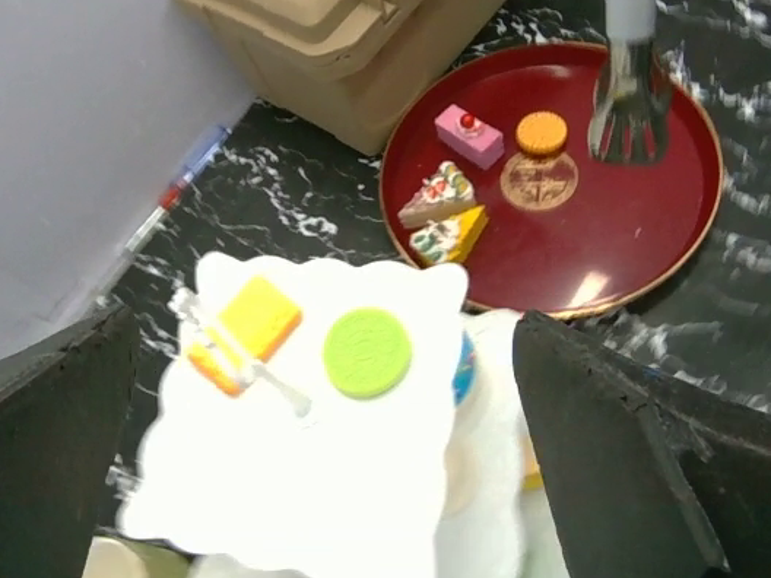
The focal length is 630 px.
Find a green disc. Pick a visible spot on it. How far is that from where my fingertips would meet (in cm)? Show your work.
Where the fingertips would meet: at (322, 317), depth ≈ 14.9 cm
Green disc: at (368, 349), depth ≈ 30.0 cm
Ahead = object depth - fingertip depth = 30.0 - 14.9 = 15.1 cm
Right of the fingertips ≈ 1.9 cm
Down from the fingertips ≈ 3.3 cm
Straight-line distance = √(ahead² + right² + down²) = √(15.1² + 1.9² + 3.3²) = 15.6 cm
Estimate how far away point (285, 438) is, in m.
0.295
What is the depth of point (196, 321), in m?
0.335
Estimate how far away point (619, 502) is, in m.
0.094
